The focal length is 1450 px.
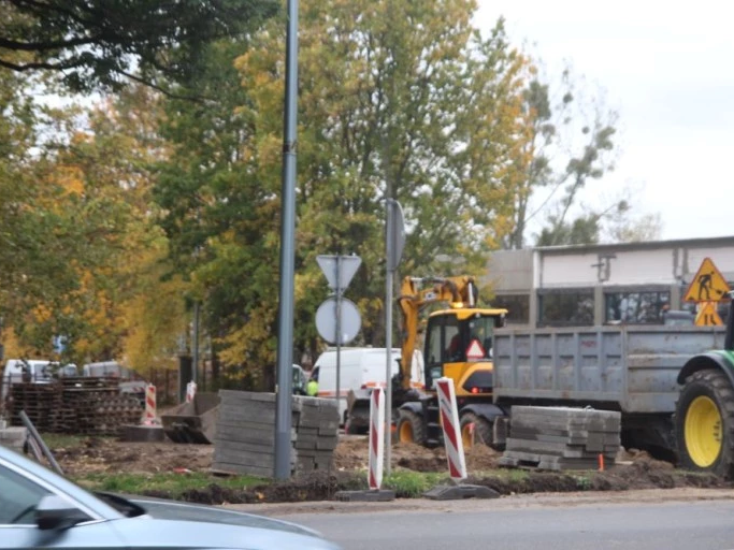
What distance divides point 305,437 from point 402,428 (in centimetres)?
1012

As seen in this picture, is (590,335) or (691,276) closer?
(590,335)

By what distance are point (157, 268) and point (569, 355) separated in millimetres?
28425

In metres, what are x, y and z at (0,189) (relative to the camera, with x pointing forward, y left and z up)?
(25.23, 6.37, 1.49)

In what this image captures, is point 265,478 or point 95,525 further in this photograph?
point 265,478

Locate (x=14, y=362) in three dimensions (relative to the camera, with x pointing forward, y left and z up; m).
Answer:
(52.24, 12.70, -3.16)

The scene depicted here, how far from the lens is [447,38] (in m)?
38.4

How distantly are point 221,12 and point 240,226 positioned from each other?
2658 cm

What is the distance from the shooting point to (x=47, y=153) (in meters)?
28.2

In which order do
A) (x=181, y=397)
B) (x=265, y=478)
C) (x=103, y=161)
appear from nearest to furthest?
(x=265, y=478) < (x=103, y=161) < (x=181, y=397)

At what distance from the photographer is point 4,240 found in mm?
26291

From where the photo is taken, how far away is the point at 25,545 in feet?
17.6

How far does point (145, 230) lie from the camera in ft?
98.8

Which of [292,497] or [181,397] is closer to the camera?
[292,497]

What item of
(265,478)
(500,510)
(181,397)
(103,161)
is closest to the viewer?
(500,510)

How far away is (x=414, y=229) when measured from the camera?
130 feet

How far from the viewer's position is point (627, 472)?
1743cm

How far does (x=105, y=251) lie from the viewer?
28.4m

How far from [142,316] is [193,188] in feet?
25.2

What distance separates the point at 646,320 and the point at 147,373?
3000 centimetres

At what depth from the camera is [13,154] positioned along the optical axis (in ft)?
87.1

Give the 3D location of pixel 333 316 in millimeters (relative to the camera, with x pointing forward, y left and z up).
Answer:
(18082, 416, -517)

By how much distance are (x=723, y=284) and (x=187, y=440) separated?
11633 millimetres
